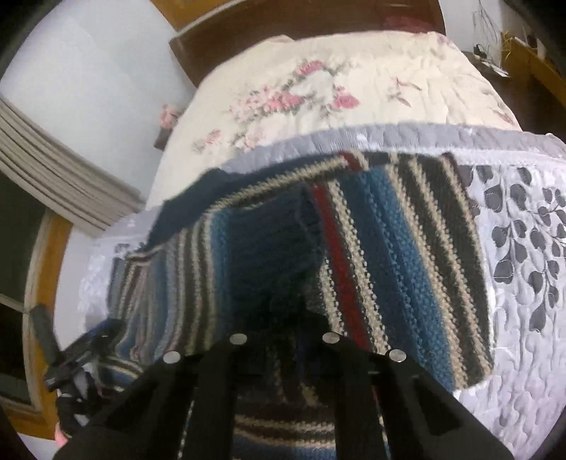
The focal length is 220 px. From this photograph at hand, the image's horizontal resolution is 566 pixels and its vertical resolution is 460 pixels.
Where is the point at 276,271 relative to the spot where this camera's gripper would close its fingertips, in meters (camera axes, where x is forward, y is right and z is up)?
(0.021, -0.006, 0.015)

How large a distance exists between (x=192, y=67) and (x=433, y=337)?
1.734 meters

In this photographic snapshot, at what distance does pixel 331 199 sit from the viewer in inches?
5.71

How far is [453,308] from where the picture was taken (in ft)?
0.328

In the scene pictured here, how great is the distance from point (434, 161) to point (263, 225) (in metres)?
0.142

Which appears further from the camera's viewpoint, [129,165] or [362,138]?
[129,165]

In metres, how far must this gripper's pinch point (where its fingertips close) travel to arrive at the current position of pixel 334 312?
0.033

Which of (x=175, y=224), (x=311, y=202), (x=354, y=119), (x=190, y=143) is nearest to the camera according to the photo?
(x=311, y=202)

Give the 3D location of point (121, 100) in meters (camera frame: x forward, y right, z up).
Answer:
(1.042, -1.229, 1.070)

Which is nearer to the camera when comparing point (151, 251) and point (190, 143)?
point (151, 251)

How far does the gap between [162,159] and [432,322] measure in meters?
1.208

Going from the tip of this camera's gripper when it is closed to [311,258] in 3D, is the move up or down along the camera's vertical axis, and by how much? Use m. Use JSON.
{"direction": "up", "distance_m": 0.025}

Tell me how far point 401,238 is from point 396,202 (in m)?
0.025

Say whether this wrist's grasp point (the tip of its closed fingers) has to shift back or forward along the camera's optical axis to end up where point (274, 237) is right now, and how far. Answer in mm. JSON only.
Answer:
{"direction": "forward", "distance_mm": 27}

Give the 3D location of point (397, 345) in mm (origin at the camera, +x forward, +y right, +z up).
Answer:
(109, 70, -64)

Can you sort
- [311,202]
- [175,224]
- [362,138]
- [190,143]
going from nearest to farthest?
[311,202] → [362,138] → [175,224] → [190,143]

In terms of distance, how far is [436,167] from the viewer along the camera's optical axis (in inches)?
4.85

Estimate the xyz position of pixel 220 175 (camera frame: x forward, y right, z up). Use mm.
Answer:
(221, -67, 71)

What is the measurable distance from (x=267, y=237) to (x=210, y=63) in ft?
5.137

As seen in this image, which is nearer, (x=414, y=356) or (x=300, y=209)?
(x=414, y=356)

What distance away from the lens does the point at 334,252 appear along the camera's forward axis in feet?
0.451

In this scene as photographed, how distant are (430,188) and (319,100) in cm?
64.6

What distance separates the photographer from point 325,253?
139 millimetres

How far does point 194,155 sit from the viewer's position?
2.424 ft

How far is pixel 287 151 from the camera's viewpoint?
212 millimetres

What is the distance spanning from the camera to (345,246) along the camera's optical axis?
0.445 feet

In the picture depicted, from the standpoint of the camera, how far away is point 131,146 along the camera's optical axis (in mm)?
1226
